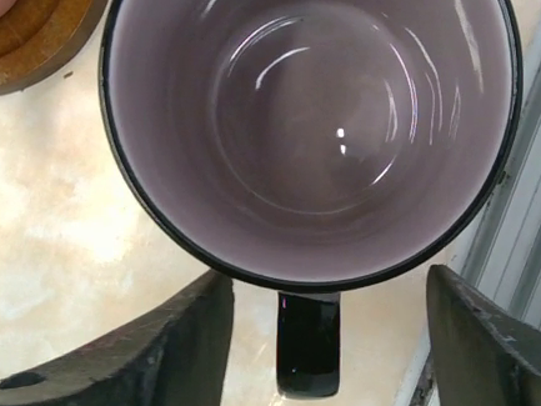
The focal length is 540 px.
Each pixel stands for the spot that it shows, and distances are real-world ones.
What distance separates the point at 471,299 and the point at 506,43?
5.8cm

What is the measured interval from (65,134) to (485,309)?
0.169 metres

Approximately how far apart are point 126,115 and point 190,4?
0.108ft

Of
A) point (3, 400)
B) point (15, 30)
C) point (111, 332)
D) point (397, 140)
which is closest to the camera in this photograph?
point (3, 400)

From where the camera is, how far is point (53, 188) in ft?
0.714

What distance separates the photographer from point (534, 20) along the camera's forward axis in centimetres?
19.9

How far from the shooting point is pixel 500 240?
8.06 inches

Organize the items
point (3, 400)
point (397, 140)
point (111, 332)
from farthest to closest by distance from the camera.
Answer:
point (397, 140), point (111, 332), point (3, 400)

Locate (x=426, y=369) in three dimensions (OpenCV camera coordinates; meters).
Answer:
(0.064, 0.068, 0.212)

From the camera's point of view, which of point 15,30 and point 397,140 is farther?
point 15,30

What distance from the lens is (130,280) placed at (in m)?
0.218

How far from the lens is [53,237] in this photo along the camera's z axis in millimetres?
219

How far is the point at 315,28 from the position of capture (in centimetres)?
16.7

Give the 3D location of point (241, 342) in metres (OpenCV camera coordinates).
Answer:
(-0.011, 0.055, 0.216)

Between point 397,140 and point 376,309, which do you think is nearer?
point 397,140

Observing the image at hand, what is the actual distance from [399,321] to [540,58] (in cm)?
11.8

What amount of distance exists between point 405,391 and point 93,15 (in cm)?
18.6

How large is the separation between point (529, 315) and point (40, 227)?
0.639ft

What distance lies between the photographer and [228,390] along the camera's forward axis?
0.218 m

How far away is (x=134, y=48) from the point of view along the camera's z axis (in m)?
0.122

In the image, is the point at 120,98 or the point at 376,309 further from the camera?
the point at 376,309

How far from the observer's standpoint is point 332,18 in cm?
16.3

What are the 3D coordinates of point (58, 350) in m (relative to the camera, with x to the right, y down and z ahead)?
(-0.082, 0.058, 0.222)
